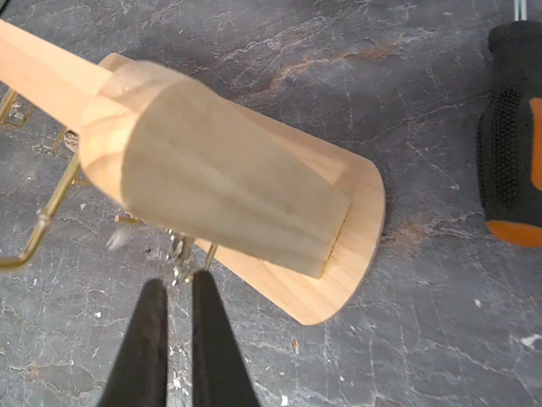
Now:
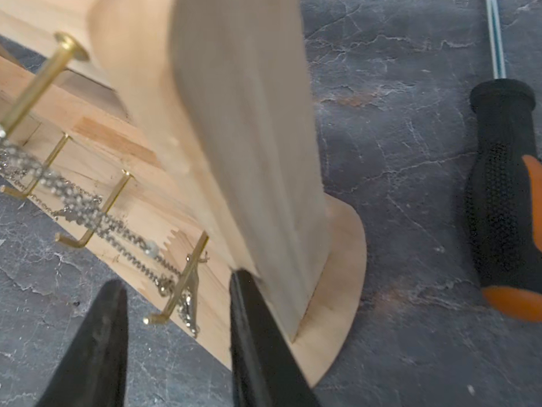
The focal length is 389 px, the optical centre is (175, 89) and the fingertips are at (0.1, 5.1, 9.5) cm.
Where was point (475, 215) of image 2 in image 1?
[482, 157]
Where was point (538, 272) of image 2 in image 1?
[535, 207]
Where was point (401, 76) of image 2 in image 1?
[422, 21]
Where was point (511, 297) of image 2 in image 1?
[511, 229]
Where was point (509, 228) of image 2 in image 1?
[509, 170]
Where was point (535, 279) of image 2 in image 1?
[531, 214]
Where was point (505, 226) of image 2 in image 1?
[506, 169]
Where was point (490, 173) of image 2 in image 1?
[497, 118]
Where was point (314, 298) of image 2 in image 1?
[337, 241]
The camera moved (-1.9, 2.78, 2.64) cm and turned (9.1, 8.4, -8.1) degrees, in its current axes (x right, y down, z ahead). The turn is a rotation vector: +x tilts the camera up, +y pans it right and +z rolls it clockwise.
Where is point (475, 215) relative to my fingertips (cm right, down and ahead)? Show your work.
In image 1: (482, 157)
Lens distortion: small
Corrected for the turn = (482, 157) rotated by (-9.1, -8.4, 8.1) degrees = (395, 250)
Disparity in x = 395 - 475 = -80 px
Pixels from centre = 395 - 175 = 220 px
Depth = (focal length * move right - pixels from centre * move ahead) / disparity = (389 * (-1.9) - 220 * 2.64) / (-80) = (-739.1 - 580.8) / (-80) = -1319.9 / (-80) = 16.5 cm
Right of the camera: about 12.7 cm
Down from the camera: about 5.0 cm
From the fingertips = (right, down, depth) - fingertips = (12.7, 5.0, 16.5) - (0.1, 5.1, 9.5) = (12.6, -0.1, 7.0) cm
Between the fingers? no
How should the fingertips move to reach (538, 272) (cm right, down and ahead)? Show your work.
In image 1: (535, 207)
Lens distortion: small
Corrected for the turn = (535, 207) rotated by (-9.1, -8.4, 8.1) degrees = (439, 305)
Disparity in x = 439 - 538 = -99 px
Pixels from centre = 439 - 175 = 264 px
Depth = (focal length * move right - pixels from centre * move ahead) / disparity = (389 * (-1.9) - 264 * 2.64) / (-99) = (-739.1 - 696.96) / (-99) = -1436.06 / (-99) = 14.5 cm
Right of the camera: about 13.6 cm
Down from the camera: about 6.4 cm
From the fingertips = (right, down, depth) - fingertips = (13.6, 6.4, 14.5) - (0.1, 5.1, 9.5) = (13.5, 1.3, 5.0) cm
Between the fingers? no
